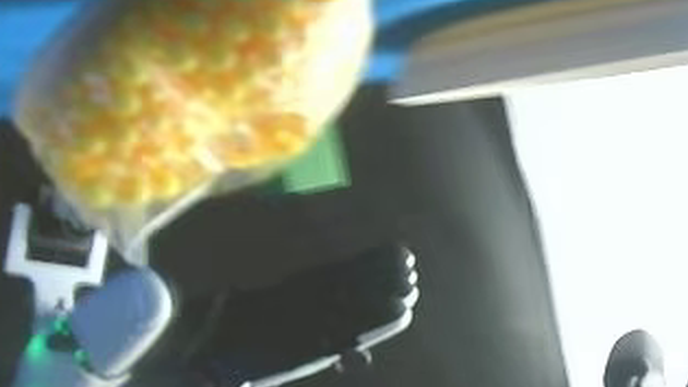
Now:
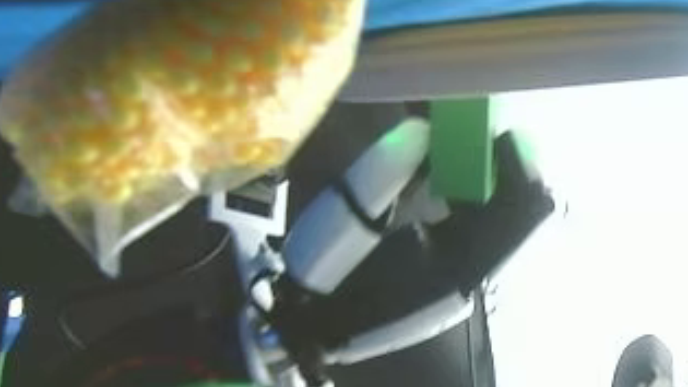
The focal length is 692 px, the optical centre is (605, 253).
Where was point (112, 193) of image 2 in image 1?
[130, 183]
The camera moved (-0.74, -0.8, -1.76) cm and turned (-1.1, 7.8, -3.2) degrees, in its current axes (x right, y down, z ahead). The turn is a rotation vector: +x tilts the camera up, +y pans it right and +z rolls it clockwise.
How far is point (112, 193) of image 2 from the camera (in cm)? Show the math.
Match in image 1: (130, 183)
Lens distortion: too large to triangulate
Depth by eye ≈ 12.0 cm
